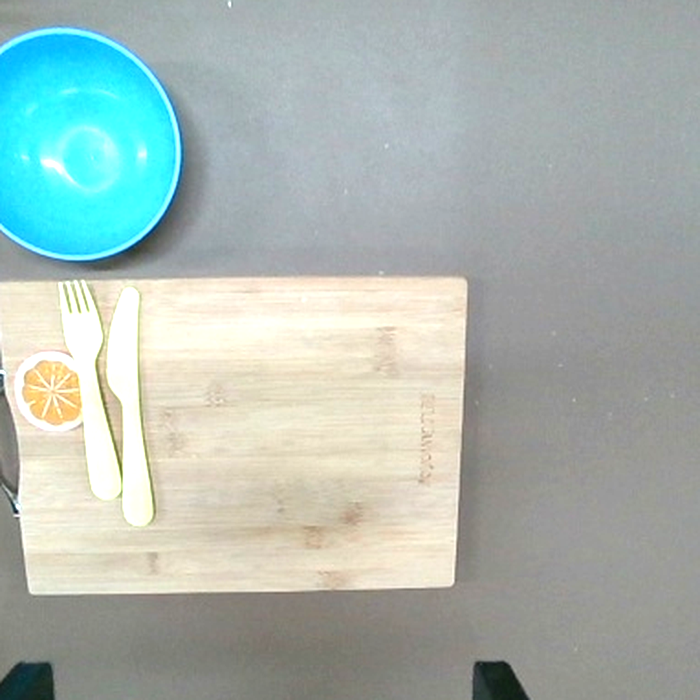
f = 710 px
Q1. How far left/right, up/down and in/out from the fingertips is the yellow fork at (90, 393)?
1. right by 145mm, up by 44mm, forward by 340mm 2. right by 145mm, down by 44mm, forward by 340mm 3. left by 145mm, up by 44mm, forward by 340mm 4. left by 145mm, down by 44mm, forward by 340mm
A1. 3. left by 145mm, up by 44mm, forward by 340mm

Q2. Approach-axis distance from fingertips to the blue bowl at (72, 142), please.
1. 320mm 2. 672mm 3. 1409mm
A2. 1. 320mm

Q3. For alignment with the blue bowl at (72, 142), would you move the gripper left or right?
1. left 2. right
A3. 1. left

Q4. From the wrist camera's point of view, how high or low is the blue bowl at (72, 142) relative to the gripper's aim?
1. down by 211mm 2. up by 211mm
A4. 2. up by 211mm

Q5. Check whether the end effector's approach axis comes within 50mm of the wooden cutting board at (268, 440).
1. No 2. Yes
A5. 2. Yes

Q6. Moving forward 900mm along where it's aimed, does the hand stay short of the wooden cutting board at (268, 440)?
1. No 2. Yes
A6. 1. No

